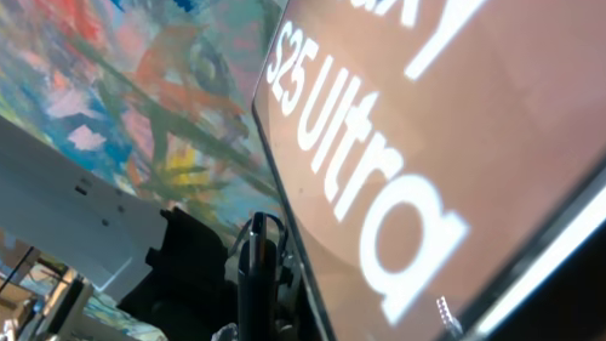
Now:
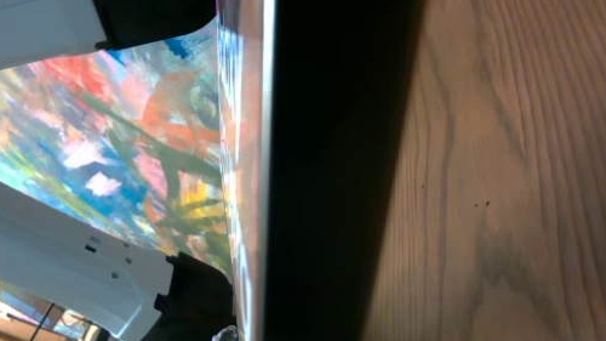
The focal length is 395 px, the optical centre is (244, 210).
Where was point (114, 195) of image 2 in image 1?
[97, 152]
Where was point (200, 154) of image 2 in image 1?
[192, 118]
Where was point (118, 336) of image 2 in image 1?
[101, 290]
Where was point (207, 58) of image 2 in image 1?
[213, 15]
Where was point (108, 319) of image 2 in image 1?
[92, 270]
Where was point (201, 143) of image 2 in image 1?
[195, 106]
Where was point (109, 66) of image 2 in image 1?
[106, 10]
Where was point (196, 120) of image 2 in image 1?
[193, 81]
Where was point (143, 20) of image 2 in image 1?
moved
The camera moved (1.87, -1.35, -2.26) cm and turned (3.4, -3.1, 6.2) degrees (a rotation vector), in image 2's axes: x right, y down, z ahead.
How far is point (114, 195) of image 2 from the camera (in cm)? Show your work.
In image 1: (97, 152)
Lens distortion: small
Without the rotation = (97, 152) rotated by (-3.4, 3.1, -6.2) degrees = (118, 191)
Disparity in x = 118 - 114 = 4 px, too small to triangulate
Estimated depth: about 128.7 cm
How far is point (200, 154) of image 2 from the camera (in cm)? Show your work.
In image 1: (192, 118)
Lens distortion: small
Without the rotation = (192, 118) rotated by (-3.4, 3.1, -6.2) degrees = (206, 148)
Disparity in x = 206 - 200 = 6 px, too small to triangulate
Estimated depth: about 104.6 cm
